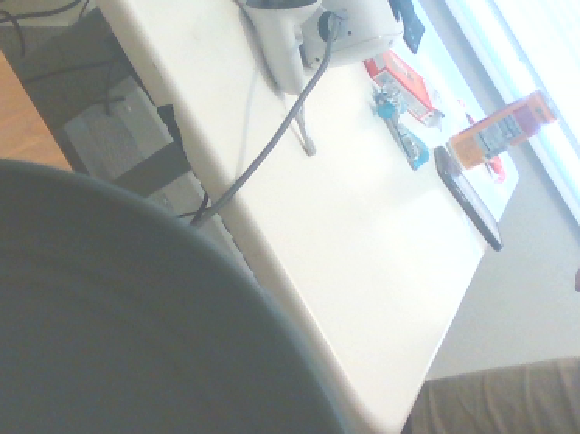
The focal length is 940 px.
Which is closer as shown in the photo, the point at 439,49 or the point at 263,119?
the point at 263,119

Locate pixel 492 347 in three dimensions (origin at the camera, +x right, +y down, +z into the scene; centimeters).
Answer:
(43.0, 27.9, 205.8)

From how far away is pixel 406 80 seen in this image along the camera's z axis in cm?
119.8

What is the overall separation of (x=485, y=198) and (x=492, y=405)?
294 millimetres

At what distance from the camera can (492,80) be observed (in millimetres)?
1953

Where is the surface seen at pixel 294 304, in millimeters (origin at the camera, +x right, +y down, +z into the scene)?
(3, 58, 631)

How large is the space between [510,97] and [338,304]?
4.458 feet

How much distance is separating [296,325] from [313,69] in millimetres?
358

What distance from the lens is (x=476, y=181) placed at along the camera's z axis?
4.561 feet

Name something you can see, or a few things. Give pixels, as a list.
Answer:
- dark blurry curve [22, 377]

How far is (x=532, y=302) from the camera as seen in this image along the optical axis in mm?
2013

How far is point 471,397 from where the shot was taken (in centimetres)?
132.1

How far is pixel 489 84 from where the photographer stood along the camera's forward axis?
1962mm

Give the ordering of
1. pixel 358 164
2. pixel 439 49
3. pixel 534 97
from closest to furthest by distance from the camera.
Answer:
pixel 358 164 → pixel 534 97 → pixel 439 49

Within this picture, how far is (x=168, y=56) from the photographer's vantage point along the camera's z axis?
64.7cm

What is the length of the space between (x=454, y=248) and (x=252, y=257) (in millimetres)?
488

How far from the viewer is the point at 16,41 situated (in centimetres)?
107.7

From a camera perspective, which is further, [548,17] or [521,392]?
[548,17]
